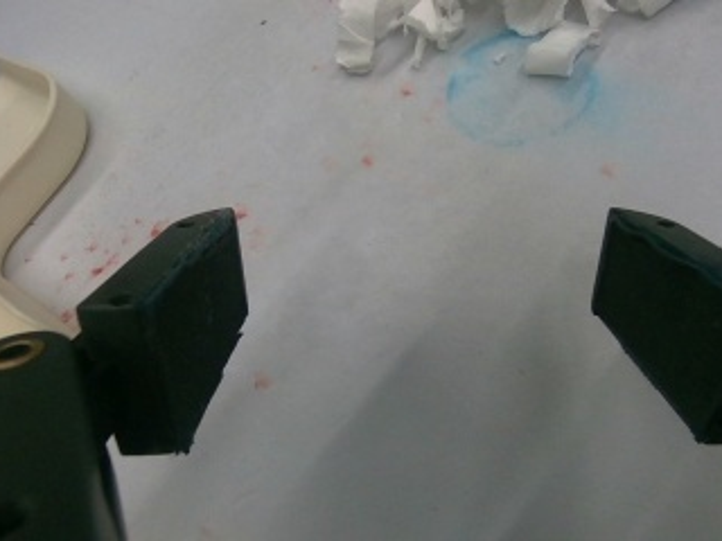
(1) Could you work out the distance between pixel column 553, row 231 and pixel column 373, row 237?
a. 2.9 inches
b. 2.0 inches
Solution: b. 2.0 inches
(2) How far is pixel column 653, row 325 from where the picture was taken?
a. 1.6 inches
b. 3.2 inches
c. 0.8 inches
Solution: b. 3.2 inches
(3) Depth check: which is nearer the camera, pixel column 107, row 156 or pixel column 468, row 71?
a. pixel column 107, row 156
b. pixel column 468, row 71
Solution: b. pixel column 468, row 71
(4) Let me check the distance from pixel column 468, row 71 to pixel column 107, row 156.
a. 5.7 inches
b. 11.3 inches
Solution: a. 5.7 inches
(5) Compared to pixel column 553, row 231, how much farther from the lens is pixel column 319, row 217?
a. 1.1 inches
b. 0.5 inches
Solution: a. 1.1 inches
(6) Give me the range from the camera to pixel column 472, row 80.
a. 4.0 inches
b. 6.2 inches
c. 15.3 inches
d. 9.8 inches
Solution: b. 6.2 inches
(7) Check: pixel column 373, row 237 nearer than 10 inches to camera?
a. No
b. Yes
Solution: b. Yes
